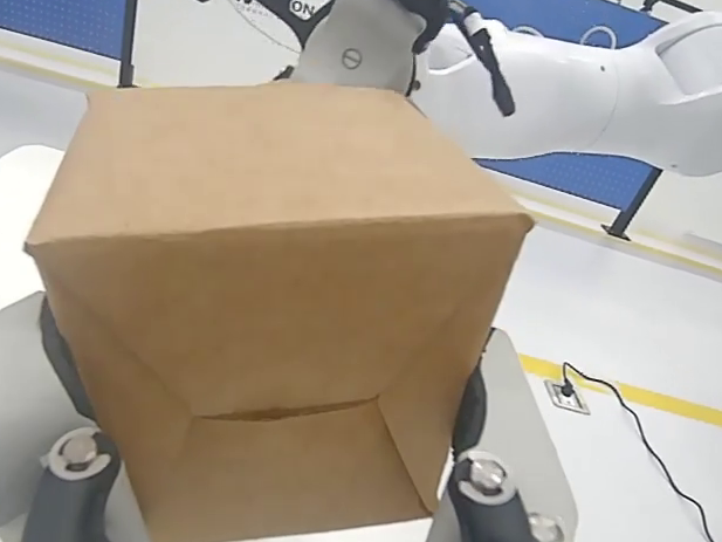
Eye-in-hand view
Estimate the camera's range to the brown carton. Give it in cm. 8.8 centimeters
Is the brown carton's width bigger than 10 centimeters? nope
